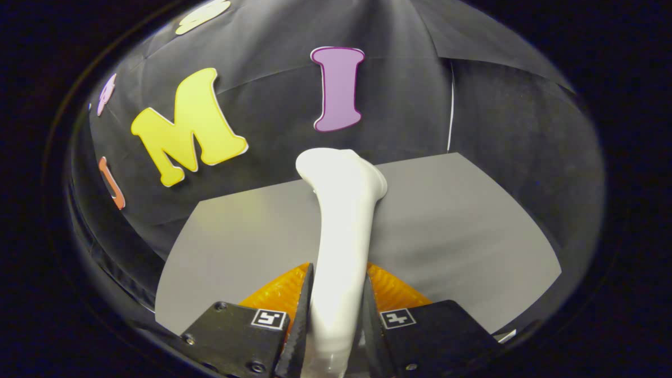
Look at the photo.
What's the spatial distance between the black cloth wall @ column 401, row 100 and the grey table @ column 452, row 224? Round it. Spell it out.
Forty-six centimetres.

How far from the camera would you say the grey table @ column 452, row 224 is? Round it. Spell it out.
Sixteen centimetres.

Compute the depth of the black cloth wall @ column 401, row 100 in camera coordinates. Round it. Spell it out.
Forty-five centimetres.

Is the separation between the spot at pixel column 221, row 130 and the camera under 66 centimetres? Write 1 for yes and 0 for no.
1

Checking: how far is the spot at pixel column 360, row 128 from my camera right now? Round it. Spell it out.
Fifty-three centimetres.

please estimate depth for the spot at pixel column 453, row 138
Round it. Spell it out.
Forty-eight centimetres.

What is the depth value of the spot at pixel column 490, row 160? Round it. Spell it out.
Thirty-seven centimetres.

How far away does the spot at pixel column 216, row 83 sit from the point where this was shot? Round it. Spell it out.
Thirty-one centimetres.

